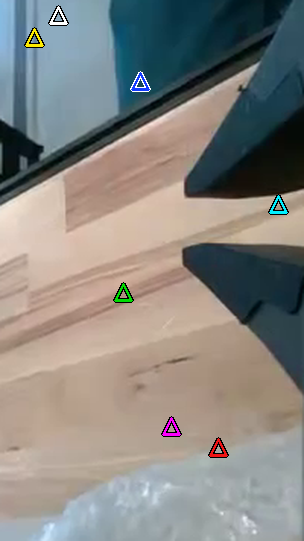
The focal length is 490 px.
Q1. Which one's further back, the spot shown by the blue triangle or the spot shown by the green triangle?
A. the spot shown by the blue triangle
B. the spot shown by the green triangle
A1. A

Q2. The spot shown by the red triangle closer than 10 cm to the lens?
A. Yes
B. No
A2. B

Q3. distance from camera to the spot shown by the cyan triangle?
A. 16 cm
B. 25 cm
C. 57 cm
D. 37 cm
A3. B

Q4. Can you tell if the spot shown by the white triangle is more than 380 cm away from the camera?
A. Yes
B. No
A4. B

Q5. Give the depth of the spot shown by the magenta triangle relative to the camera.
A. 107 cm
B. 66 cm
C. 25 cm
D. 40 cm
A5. C

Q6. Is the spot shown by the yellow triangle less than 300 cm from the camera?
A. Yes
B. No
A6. A

